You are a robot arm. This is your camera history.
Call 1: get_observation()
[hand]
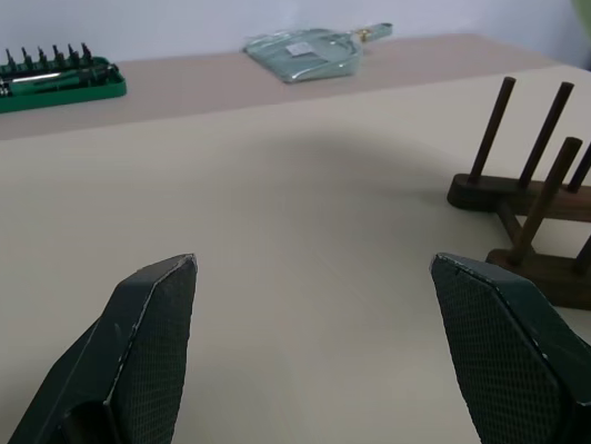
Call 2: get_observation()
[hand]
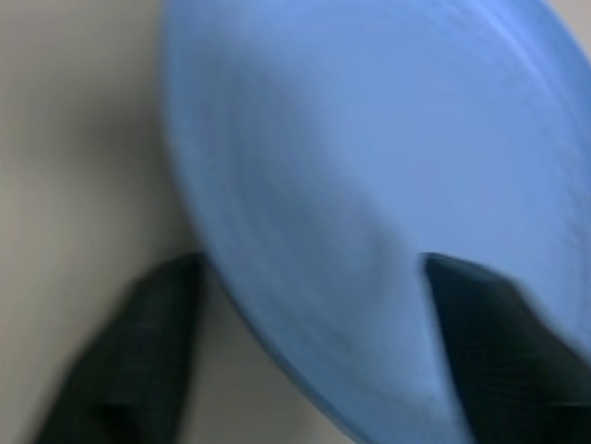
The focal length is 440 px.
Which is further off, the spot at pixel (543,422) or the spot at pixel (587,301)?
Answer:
the spot at pixel (587,301)
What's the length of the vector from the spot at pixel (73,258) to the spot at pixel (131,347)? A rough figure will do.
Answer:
1 inch
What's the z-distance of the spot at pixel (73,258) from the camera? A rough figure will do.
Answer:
3 inches
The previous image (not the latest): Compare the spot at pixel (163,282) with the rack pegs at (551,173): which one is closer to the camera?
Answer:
the spot at pixel (163,282)
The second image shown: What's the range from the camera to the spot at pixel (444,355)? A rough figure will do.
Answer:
4 inches
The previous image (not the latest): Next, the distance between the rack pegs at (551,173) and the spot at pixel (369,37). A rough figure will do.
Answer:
19 inches
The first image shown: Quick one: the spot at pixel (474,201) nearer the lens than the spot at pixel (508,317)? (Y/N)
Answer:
N
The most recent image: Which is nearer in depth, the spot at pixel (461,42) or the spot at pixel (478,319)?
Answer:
the spot at pixel (478,319)
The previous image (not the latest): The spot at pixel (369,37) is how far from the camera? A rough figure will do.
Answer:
25 inches
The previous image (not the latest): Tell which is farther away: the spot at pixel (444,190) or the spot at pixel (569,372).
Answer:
the spot at pixel (444,190)
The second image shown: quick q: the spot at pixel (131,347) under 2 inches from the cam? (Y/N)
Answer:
N
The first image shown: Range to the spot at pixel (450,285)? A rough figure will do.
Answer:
4 inches
